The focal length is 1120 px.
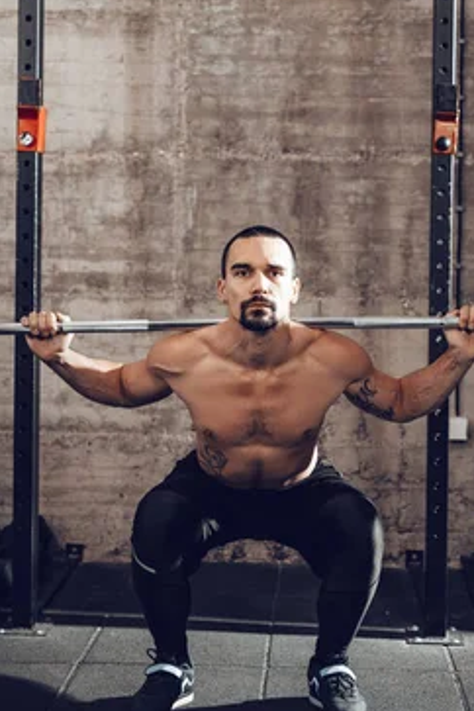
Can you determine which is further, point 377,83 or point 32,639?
point 377,83

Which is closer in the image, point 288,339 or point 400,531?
point 288,339

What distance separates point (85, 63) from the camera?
4070 millimetres

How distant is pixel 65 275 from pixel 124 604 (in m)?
1.23

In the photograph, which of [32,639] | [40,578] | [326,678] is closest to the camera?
[326,678]

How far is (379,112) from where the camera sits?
4.04 meters

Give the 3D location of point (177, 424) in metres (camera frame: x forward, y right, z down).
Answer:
(4.18, -0.22, 0.25)

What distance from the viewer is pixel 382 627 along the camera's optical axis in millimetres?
3398

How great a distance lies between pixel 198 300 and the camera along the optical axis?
413 cm

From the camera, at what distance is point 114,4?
4043mm

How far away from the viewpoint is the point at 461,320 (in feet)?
9.36

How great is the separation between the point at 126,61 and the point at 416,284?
1.35 metres

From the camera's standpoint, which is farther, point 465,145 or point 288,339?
point 465,145

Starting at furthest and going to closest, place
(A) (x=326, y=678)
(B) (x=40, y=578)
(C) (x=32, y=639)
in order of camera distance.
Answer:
1. (B) (x=40, y=578)
2. (C) (x=32, y=639)
3. (A) (x=326, y=678)

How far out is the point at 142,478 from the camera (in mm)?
4199

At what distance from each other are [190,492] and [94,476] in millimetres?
1295

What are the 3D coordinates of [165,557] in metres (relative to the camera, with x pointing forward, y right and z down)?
(2.85, -0.18, 0.51)

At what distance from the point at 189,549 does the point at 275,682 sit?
0.44 m

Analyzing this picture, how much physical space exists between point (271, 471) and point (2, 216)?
5.64 ft

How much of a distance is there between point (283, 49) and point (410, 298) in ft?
3.37

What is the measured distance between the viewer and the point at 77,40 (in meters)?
4.06

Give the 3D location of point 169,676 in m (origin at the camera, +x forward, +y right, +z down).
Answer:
(2.80, -0.17, 0.79)

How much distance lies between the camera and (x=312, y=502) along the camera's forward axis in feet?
9.69
